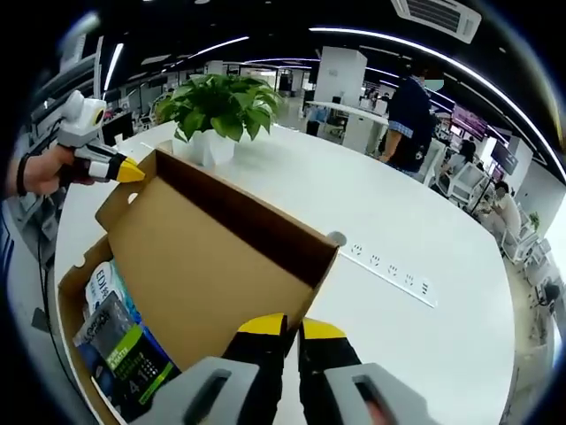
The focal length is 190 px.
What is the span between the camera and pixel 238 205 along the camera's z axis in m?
0.159

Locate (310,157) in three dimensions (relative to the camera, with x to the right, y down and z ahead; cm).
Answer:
(7.5, -26.0, 65.4)

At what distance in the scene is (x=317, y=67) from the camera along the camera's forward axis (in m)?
3.738

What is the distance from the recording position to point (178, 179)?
20.4 cm

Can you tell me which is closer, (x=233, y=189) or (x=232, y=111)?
(x=233, y=189)

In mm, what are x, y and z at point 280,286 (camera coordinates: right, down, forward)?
(-8, 48, 147)

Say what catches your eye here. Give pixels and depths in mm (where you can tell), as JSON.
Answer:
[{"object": "brown cardboard shoe box", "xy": [75, 274]}, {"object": "socket strip", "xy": [389, 270], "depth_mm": 316}, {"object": "potted green plant", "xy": [217, 106], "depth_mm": 384}]

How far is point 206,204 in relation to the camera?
0.186 meters

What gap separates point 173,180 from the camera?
0.210 metres

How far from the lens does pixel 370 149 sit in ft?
9.131

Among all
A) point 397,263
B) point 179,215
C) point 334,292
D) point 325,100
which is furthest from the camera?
point 325,100

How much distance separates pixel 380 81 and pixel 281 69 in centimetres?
314.8

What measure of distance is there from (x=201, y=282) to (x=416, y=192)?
742mm

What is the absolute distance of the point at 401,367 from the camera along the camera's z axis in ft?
0.600

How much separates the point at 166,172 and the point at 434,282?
53.0cm

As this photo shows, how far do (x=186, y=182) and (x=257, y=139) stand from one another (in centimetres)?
64.9

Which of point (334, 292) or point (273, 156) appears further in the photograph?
point (273, 156)

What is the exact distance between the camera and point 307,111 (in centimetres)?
344.8
